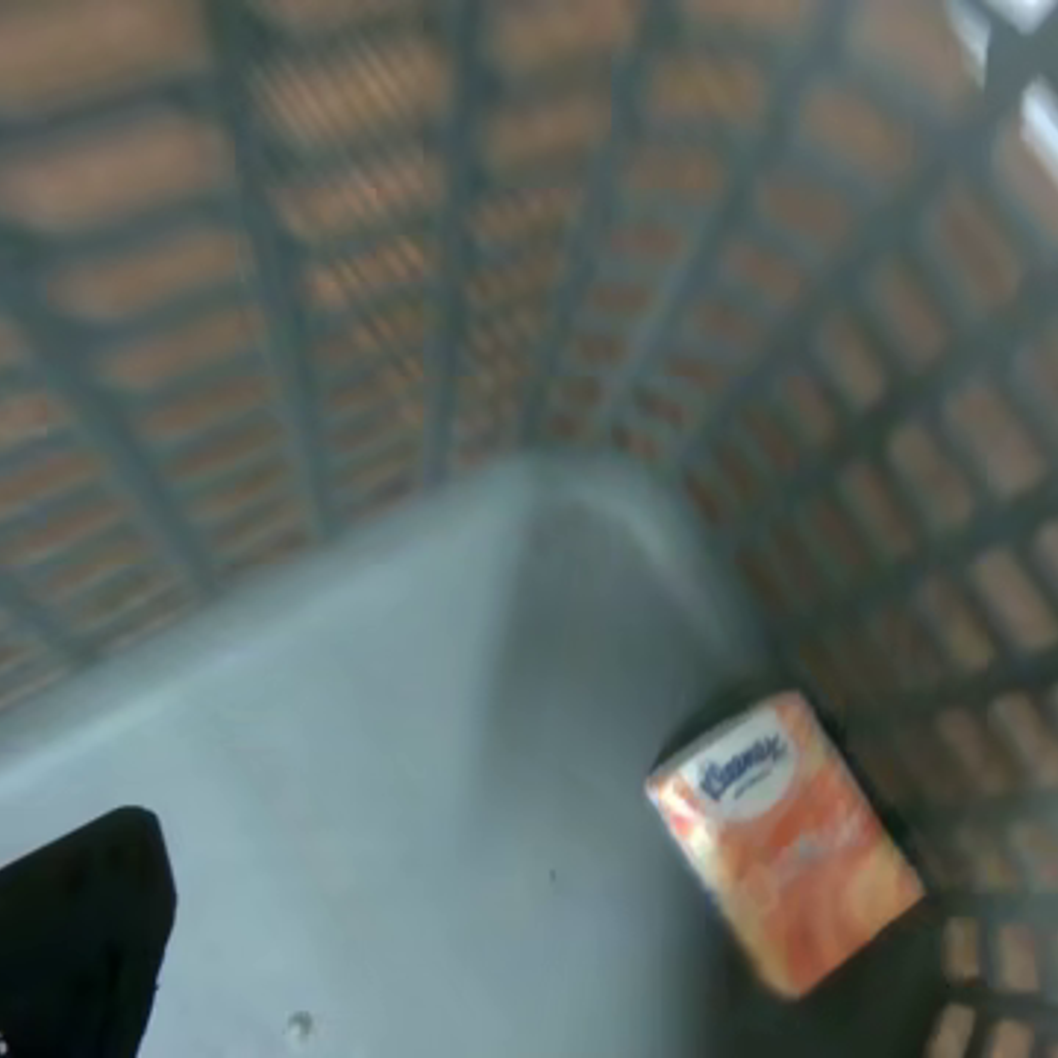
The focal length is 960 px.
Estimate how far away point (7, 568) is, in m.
0.192
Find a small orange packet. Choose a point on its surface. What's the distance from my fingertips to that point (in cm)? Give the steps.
Where the fingertips would meet: pixel (608, 867), depth ≈ 9.5 cm
Small orange packet: pixel (797, 862), depth ≈ 28.2 cm
Ahead = object depth - fingertip depth = 28.2 - 9.5 = 18.7 cm
Right of the fingertips ≈ 5.4 cm
Down from the fingertips ≈ 6.5 cm
Distance = sqrt(ahead^2 + right^2 + down^2) = sqrt(18.7^2 + 5.4^2 + 6.5^2) = 20.5 cm
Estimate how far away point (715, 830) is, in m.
0.280
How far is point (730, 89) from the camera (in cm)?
18.4
